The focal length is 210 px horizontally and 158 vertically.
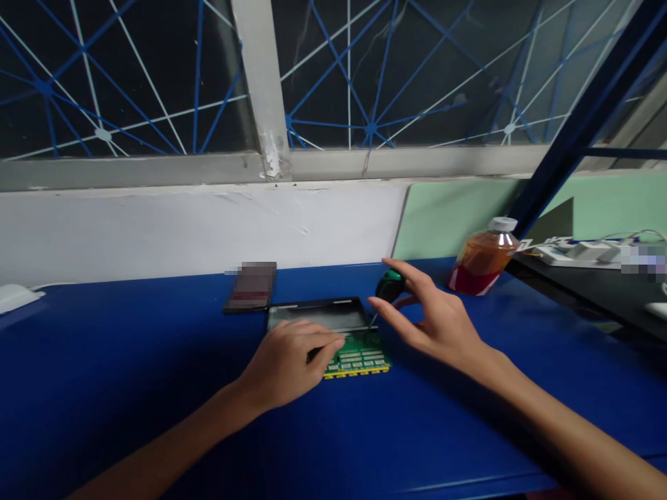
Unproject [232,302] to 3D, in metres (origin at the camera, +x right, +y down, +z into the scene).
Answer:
(-0.174, 0.119, 0.361)

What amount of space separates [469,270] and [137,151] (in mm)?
647

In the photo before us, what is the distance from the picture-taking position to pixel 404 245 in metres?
0.501

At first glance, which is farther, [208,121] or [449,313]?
[208,121]

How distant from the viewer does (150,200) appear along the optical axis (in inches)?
14.05

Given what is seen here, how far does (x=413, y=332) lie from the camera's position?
0.212 meters

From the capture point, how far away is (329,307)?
1.242 ft

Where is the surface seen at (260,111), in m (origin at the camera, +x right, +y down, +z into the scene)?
(-0.121, -0.300, 0.335)

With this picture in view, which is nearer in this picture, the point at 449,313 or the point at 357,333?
the point at 449,313

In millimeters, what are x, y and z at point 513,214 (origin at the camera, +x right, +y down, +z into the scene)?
(366, -97, 459)

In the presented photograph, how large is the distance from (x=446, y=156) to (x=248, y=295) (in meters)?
0.560

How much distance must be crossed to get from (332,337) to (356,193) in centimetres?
31.5

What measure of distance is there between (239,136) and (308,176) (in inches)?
6.26

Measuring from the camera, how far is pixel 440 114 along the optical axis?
0.431 m

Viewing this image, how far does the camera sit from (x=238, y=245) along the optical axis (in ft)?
1.419

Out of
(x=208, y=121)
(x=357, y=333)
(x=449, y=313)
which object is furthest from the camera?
(x=208, y=121)

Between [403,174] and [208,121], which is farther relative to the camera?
[403,174]

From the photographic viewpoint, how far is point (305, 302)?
35.7cm

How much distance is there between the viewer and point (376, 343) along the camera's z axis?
297 mm

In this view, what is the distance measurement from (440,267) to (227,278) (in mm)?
459

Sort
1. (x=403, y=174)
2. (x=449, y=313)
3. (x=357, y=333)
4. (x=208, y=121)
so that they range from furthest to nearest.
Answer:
(x=403, y=174) > (x=208, y=121) > (x=357, y=333) > (x=449, y=313)

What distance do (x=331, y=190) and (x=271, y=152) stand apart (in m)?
0.143

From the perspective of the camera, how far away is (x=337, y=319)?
1.165 feet
